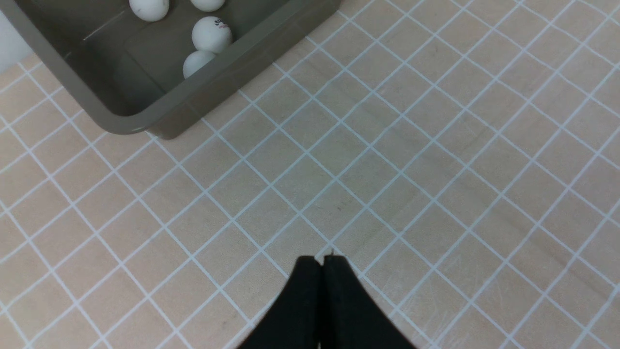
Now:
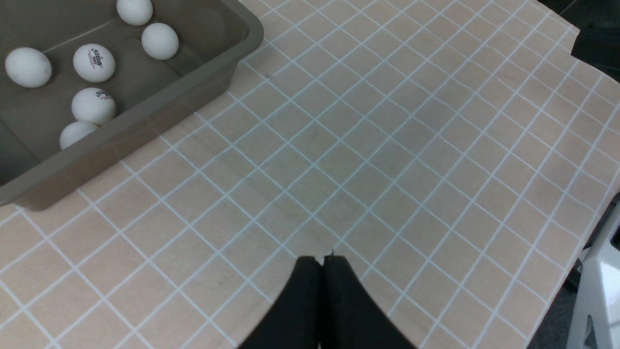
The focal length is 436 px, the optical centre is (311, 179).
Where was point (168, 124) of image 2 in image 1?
[281, 50]
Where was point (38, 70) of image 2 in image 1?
[157, 2]
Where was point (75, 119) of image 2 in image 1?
[195, 49]
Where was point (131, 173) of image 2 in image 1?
[249, 101]
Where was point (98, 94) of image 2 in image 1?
[216, 22]
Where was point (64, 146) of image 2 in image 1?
[186, 75]
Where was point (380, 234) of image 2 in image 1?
[511, 160]
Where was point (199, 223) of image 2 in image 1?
[315, 149]
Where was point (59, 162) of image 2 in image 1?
[184, 90]
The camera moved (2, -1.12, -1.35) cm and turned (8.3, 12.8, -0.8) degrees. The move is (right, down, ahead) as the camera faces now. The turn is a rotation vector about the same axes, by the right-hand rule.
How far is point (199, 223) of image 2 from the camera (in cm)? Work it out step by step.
Match in image 1: (315, 149)
Lens distortion: small
Corrected for the turn = (315, 149) rotated by (-8.3, -12.8, 0.8) degrees = (216, 212)
Shift in x = 216 - 199 = 17 px
Pixels from centre = 216 - 311 = -95 px
Depth = (focal length * move right - pixels from centre * move ahead) / shift = (436 * 2 - (-95) * (-1.35)) / 17 = (872 - 128.25) / 17 = 743.75 / 17 = 43.8 cm
